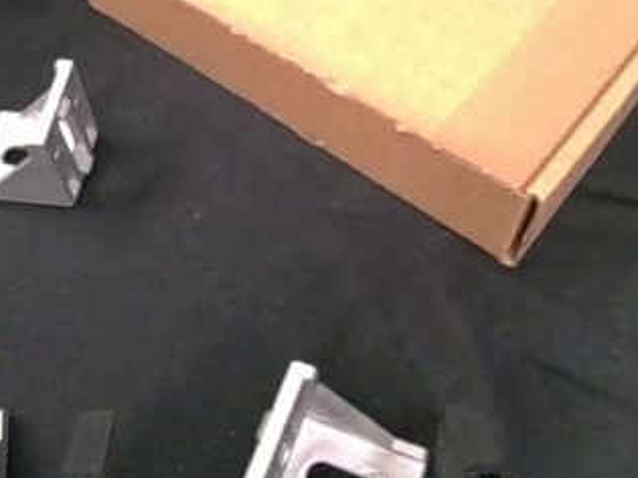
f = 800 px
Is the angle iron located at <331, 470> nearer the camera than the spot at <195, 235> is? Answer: Yes.
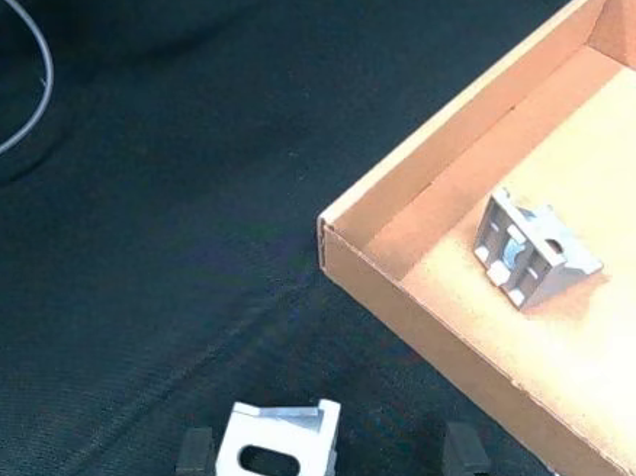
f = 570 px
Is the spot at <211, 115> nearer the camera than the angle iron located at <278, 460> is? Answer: No.
